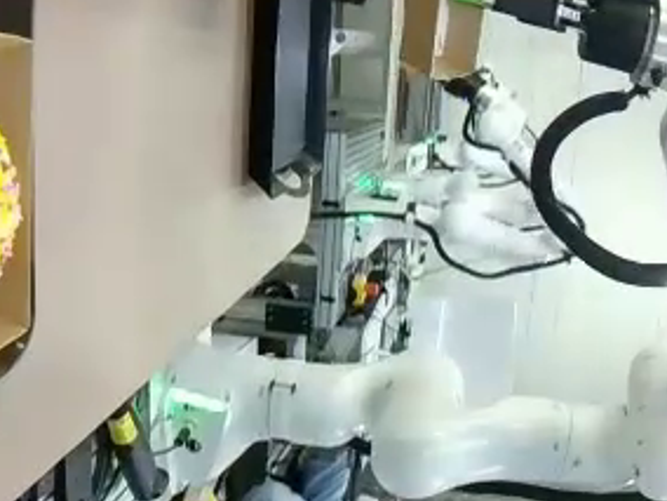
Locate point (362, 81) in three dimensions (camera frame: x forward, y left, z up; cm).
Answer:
(264.6, -9.7, 53.2)

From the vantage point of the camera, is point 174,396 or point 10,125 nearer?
point 10,125

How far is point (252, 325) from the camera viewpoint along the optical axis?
107.20 inches

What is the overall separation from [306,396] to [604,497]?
40.3 cm

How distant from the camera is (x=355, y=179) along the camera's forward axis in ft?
9.046

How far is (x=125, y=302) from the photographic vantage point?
23.84 inches

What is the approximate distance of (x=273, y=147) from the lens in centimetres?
88.0

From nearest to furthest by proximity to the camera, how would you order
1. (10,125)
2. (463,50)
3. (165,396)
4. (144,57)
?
(10,125) → (144,57) → (463,50) → (165,396)

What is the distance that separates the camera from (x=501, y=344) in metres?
3.145

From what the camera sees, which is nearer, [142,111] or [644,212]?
[142,111]

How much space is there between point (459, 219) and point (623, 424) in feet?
5.761

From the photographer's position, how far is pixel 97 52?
519 mm

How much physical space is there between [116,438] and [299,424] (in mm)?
275

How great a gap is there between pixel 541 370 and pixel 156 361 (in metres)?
4.077

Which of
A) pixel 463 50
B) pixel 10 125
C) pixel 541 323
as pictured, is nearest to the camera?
pixel 10 125

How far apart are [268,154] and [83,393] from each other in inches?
15.69

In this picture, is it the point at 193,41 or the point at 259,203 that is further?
the point at 259,203

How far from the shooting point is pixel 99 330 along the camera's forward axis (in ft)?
1.863

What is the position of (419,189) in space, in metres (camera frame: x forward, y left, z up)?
(3.012, -0.306, 0.217)

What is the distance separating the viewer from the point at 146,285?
643 mm

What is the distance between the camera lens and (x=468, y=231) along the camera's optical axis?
266.4 cm

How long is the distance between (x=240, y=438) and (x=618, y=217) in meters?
3.830

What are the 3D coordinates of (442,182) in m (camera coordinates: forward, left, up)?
(3.069, -0.398, 0.247)
